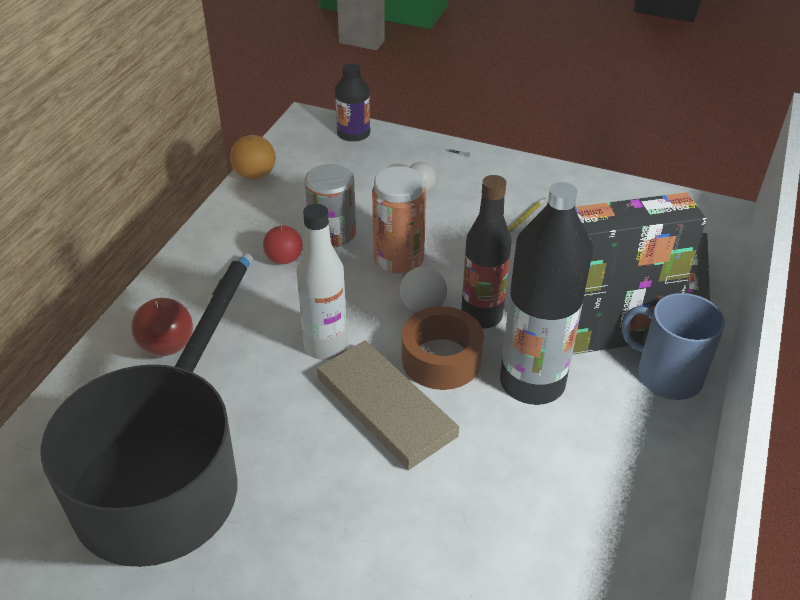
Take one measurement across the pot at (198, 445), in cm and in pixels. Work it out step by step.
Real size ≈ 19.3 cm
Opposite edges: (132, 366), (236, 492)
Size in the image = √((236 − 132)² + (492 − 366)²) = 163 px
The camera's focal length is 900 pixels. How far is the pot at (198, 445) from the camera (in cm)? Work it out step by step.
Depth = focal length × real size / size in the image = 900 × 19.3 / 163 = 106.6 cm
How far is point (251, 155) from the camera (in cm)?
146.2
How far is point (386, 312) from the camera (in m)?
1.281
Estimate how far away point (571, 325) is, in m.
1.072
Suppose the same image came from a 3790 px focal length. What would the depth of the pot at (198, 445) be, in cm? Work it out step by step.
Depth = focal length × real size / size in the image = 3790 × 19.3 / 163 = 448.8 cm
